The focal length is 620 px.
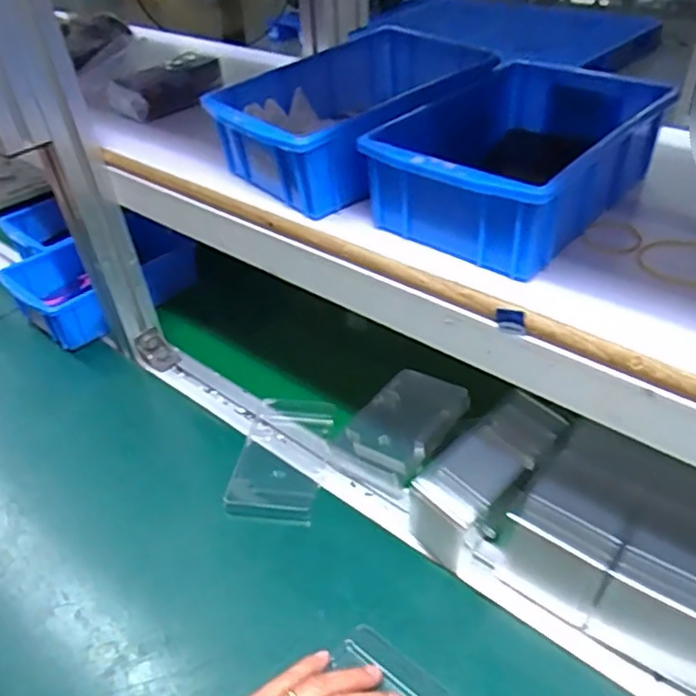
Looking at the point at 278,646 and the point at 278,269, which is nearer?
the point at 278,646

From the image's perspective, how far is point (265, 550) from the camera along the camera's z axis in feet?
1.659

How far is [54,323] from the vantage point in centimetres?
68.1

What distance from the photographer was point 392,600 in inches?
18.28

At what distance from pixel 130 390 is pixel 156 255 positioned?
172mm

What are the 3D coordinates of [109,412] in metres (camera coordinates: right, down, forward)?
(-0.243, 0.066, 0.635)

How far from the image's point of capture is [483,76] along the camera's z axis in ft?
1.537

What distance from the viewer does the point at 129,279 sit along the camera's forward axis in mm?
645

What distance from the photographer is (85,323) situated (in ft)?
2.267

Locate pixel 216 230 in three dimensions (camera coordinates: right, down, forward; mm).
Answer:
(-109, -98, 520)

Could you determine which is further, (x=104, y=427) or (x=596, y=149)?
(x=104, y=427)

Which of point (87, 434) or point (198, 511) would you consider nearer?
point (198, 511)

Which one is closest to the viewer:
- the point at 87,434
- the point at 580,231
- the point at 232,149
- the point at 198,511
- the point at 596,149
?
the point at 596,149

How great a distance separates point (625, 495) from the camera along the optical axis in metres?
0.433

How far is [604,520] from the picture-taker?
42.4cm

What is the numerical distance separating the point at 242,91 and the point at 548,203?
0.275 meters

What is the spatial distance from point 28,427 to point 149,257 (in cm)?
23.4

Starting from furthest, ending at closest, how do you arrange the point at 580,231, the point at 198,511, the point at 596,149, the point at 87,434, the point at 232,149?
the point at 87,434 > the point at 198,511 > the point at 232,149 > the point at 580,231 > the point at 596,149

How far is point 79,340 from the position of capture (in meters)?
0.705

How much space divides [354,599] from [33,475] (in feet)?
1.077

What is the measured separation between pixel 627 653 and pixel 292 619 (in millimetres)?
234

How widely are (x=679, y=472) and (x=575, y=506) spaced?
0.075m

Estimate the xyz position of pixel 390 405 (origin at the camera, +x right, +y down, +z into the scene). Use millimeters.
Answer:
(41, 56, 600)
